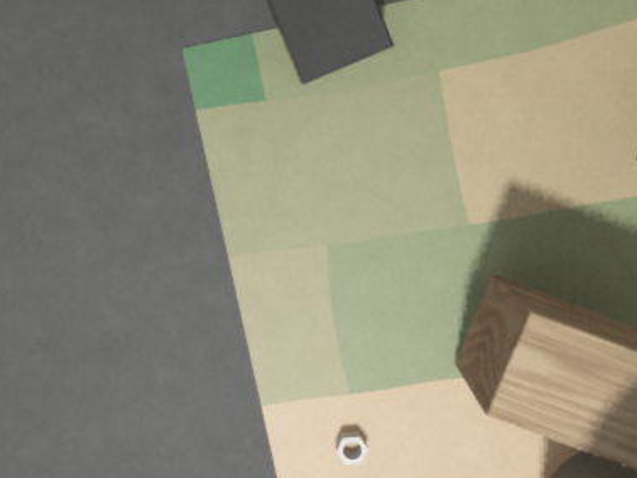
**Question:** Is the block located at <328, 19> less than 0.6 m out from the lens?
**Answer:** yes

**Question:** how far away is the nut located at <357, 455> from the camera in this shot
**Answer:** 0.333 m

**Question:** Say the depth of the surface at <206, 333>.
**Answer:** 0.325 m

**Question:** How far does the camera sit from the surface at <480, 298>?
**Answer:** 0.327 m

